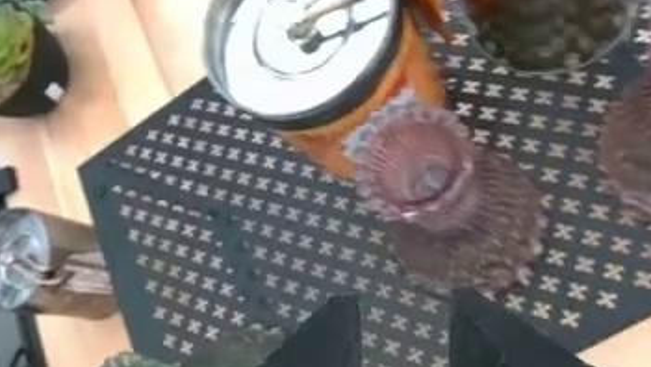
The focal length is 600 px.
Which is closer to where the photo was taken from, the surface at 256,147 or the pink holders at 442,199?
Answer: the pink holders at 442,199
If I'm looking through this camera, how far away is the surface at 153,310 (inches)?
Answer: 12.5 in
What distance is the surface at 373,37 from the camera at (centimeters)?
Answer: 20.4 cm
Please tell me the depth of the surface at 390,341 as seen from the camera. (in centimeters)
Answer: 26.3 cm
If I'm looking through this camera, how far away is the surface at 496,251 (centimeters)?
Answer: 23.0 cm
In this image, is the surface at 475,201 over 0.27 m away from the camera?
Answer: no
